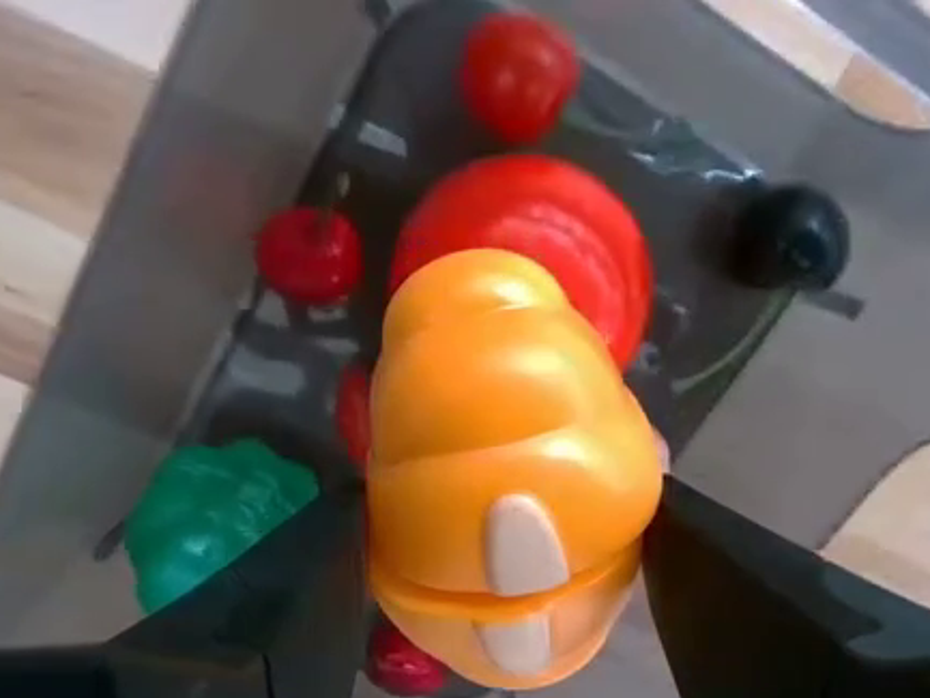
Measuring horizontal pixel position from the image's left edge, is the red ball nearer to that edge than the dark berry? Return JSON. -> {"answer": "yes"}
Suppose the planner mirrors the frame horizontally. Which side, right or left, holds the dark berry? Return JSON. -> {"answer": "left"}
